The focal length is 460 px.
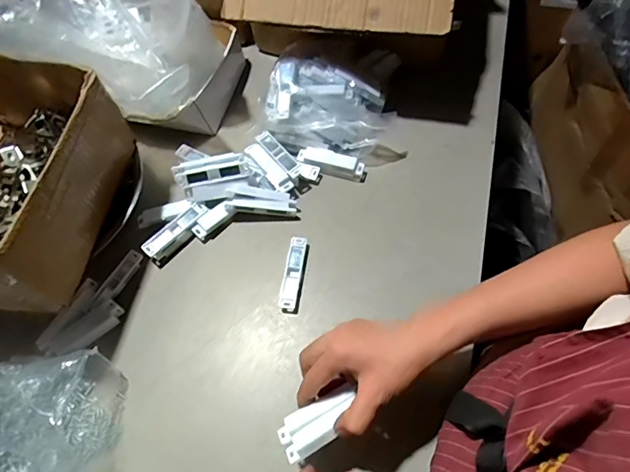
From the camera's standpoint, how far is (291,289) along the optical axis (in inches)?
21.93

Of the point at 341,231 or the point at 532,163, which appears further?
the point at 532,163

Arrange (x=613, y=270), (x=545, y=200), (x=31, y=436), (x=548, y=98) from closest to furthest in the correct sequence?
1. (x=613, y=270)
2. (x=31, y=436)
3. (x=545, y=200)
4. (x=548, y=98)

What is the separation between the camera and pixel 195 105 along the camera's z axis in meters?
0.643

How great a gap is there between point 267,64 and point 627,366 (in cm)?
65.7

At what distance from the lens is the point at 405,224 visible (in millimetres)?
596

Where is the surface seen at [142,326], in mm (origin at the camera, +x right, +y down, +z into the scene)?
(-212, 111, 562)

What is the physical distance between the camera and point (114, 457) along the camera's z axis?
19.26 inches

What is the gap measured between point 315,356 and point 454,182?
0.326 meters

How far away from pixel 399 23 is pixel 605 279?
1.185 feet

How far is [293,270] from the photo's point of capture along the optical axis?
0.571m

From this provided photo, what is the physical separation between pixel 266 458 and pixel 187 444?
8.9cm

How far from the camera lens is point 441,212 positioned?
1.972ft

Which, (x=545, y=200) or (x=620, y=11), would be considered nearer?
(x=620, y=11)

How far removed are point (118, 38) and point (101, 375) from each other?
17.86 inches

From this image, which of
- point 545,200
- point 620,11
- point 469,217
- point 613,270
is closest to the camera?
point 613,270

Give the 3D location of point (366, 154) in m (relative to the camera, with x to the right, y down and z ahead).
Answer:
(0.072, -0.114, 0.637)

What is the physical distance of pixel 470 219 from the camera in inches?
23.11

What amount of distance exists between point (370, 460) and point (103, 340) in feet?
1.077

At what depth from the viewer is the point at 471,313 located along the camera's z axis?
1.373 ft

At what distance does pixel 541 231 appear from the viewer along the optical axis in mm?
961

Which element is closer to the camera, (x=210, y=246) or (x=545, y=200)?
(x=210, y=246)

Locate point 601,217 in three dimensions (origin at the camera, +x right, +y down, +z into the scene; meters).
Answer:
(0.504, -0.032, 0.807)
